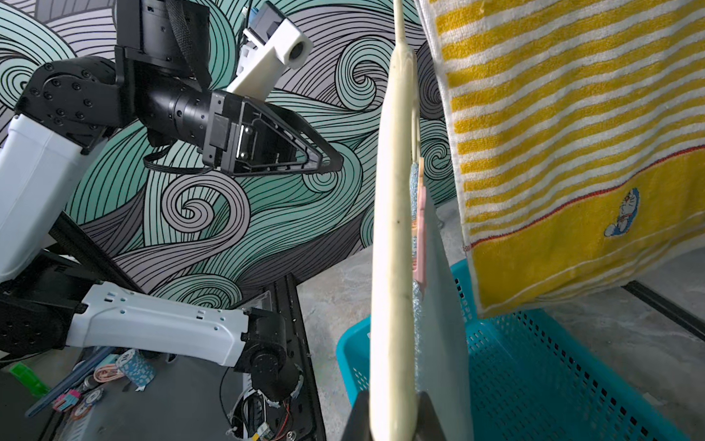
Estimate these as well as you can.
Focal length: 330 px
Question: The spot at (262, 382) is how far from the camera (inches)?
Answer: 20.4 in or so.

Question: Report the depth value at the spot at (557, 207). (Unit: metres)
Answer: It's 0.263 m away.

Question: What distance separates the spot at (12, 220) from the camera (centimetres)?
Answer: The depth is 34.7 cm.

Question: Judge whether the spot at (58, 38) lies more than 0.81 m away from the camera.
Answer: no

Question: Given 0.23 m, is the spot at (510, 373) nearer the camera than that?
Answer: no

